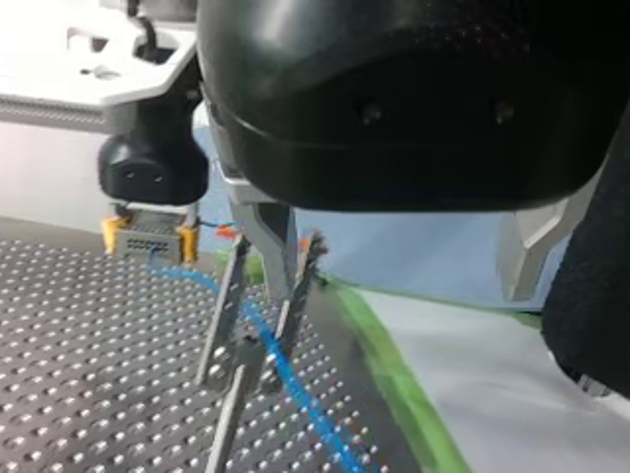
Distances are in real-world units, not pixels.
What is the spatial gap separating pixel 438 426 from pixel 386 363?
9.4cm

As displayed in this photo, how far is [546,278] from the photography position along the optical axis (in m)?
0.907

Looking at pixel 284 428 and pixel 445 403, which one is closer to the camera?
pixel 284 428

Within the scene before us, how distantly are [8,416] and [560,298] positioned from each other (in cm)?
62.8

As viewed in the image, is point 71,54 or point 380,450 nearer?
point 71,54

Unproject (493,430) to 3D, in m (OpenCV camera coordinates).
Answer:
(0.144, 0.157, 0.473)

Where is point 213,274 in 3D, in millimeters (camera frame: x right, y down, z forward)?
(-104, 40, 623)

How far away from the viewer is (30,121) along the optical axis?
1.032 feet

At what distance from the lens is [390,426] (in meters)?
0.426

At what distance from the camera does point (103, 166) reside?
406 millimetres

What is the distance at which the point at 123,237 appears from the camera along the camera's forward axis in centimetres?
43.9

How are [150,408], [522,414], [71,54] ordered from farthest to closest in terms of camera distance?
[522,414]
[150,408]
[71,54]

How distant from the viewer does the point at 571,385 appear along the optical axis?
2.169 ft

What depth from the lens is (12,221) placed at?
618 millimetres

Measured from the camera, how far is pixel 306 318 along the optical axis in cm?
57.9

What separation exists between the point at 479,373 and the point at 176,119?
377mm

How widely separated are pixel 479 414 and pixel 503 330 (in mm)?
258

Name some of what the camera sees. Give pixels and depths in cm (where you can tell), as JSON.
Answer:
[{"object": "thin metal post", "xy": [227, 345], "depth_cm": 21.6}, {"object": "cable", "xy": [278, 357]}]
